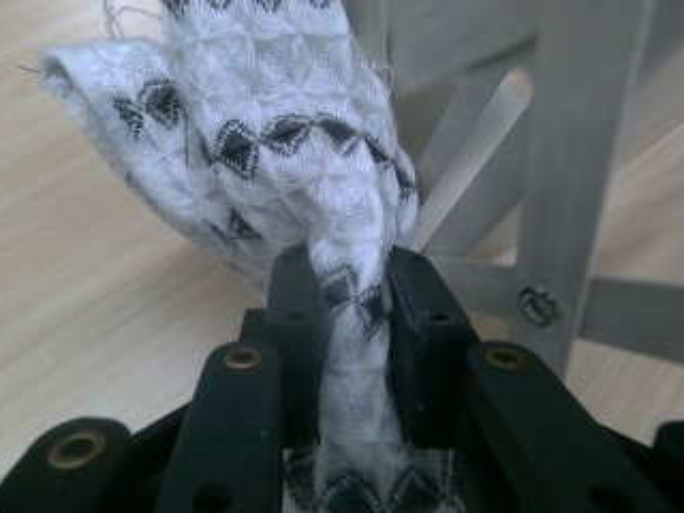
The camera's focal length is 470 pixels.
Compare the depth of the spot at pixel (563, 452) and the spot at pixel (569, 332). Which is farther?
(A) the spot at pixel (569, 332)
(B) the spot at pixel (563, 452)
A
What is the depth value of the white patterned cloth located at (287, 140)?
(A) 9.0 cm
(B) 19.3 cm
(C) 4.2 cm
A
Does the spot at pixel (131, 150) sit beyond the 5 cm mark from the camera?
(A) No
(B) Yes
B
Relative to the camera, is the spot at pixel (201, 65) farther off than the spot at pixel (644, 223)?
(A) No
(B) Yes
A
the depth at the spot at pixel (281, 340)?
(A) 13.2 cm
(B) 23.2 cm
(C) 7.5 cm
C
